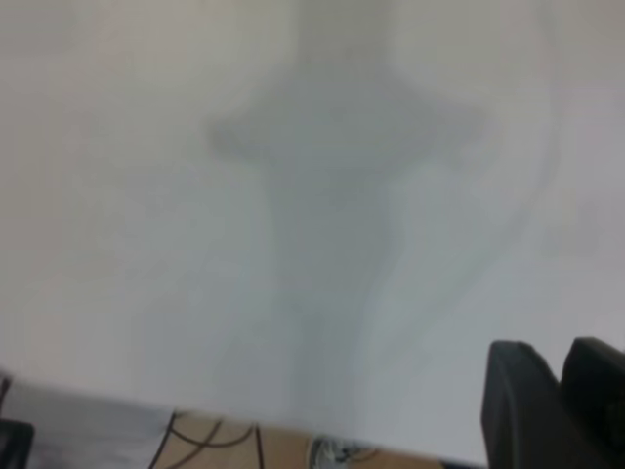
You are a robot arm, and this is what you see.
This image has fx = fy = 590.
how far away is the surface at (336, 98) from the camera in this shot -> About 331mm.
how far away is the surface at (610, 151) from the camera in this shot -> About 368mm.
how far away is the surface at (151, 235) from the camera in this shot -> About 348mm.
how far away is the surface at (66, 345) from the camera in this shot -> About 368mm.
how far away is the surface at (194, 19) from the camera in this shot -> About 304mm.
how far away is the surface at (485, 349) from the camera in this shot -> About 412mm.
